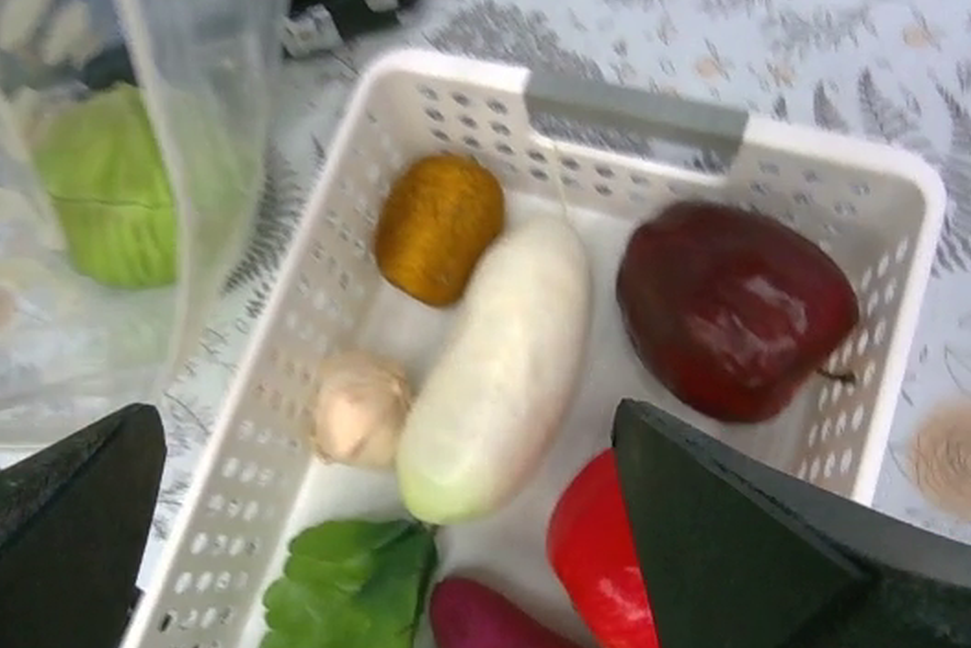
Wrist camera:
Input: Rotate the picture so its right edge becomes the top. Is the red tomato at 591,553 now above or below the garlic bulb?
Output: Above
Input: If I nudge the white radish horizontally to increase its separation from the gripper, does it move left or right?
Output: Right
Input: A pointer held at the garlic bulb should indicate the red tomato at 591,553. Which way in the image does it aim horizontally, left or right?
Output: Right
